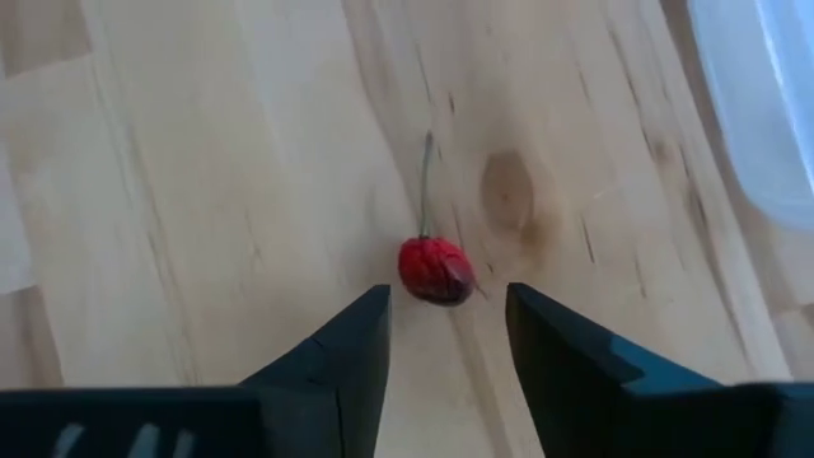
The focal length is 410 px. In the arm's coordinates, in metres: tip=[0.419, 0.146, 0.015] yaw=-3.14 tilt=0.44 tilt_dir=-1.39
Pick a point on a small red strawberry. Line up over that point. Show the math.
Small red strawberry: pixel (436, 274)
Spot straight below the gripper: (452, 299)
Gap right in the image ≈ -0.005 m
Gap up in the image ≈ 0.007 m
Image right, in the arm's axes = (cos(yaw), sin(yaw)) = (cos(-3.14), sin(-3.14)) = (-1.000, -0.002)
Image up, in the arm's axes = (-sin(yaw), cos(yaw)) = (0.002, -1.000)
Move = gap right · image right + gap up · image up = -0.005 · (-1.000, -0.002) + 0.007 · (0.002, -1.000) = (0.005, -0.007) m
Goal = tip + move = (0.419, 0.146) + (0.005, -0.007) = (0.424, 0.139) m
Distance to move = √(0.005² + (-0.007)²) = 0.009 m
Lined up before moving (within 0.02 m)? 0.009 < 0.02, so yes
